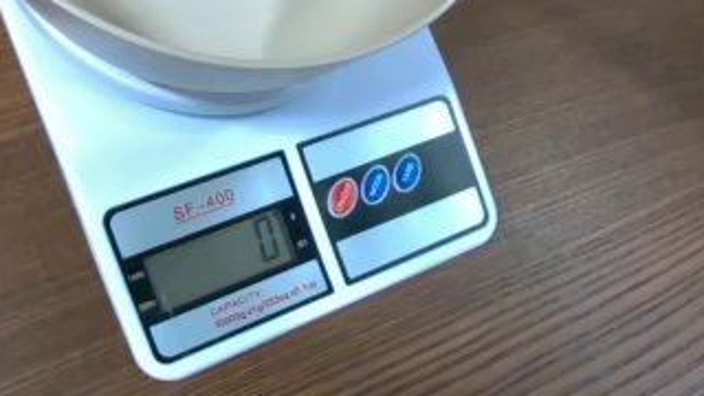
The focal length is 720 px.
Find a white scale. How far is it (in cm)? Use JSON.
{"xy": [260, 214], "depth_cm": 25.6}
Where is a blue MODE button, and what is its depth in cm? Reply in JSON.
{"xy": [408, 168], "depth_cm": 27.7}
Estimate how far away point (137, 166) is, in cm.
24.2
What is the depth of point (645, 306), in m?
0.32
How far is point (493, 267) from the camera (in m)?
0.30
